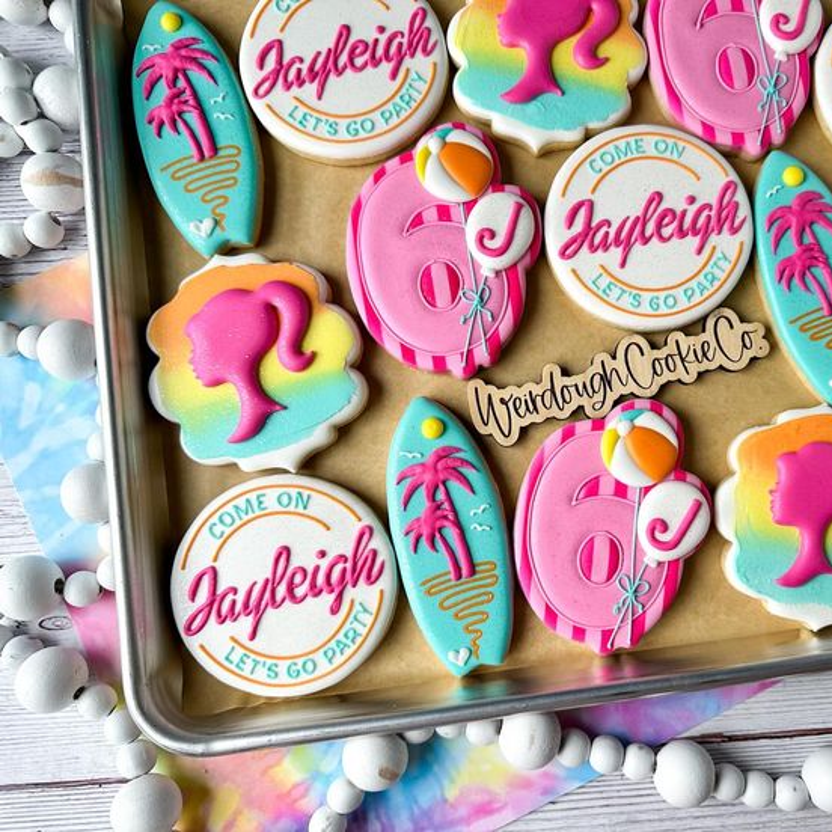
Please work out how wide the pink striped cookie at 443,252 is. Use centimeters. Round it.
7 centimeters
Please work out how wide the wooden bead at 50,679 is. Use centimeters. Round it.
3 centimeters
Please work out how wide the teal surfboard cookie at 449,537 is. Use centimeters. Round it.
4 centimeters
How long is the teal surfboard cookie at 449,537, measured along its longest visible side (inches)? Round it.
4 inches
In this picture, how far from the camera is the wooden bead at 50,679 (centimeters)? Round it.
55 centimeters
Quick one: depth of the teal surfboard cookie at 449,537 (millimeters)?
537 millimeters
